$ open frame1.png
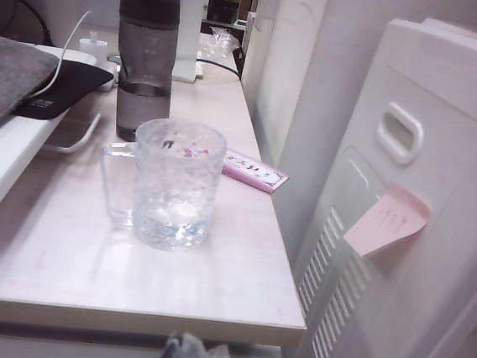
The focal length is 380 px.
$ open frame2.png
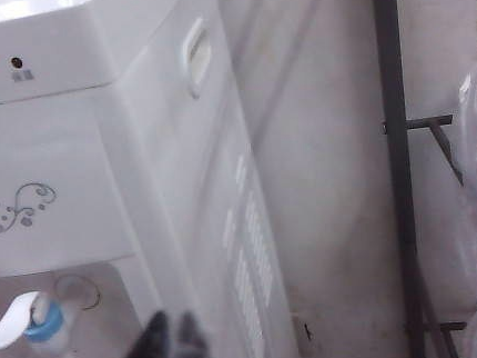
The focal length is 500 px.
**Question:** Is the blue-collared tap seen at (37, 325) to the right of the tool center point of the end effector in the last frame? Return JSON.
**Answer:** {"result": false}

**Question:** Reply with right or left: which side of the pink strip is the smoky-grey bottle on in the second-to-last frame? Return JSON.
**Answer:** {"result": "left"}

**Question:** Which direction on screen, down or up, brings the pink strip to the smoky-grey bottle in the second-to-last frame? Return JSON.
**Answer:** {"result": "up"}

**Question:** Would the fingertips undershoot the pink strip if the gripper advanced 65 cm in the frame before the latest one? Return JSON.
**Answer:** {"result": false}

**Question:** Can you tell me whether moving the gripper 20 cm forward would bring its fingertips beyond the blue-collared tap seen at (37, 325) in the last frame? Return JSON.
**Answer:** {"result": true}

